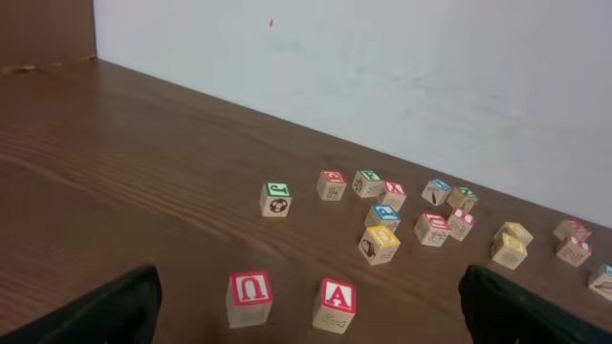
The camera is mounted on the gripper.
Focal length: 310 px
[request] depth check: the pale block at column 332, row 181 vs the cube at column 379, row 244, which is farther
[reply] the pale block
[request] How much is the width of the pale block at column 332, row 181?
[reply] about 1.6 inches
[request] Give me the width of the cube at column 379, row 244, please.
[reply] about 1.7 inches
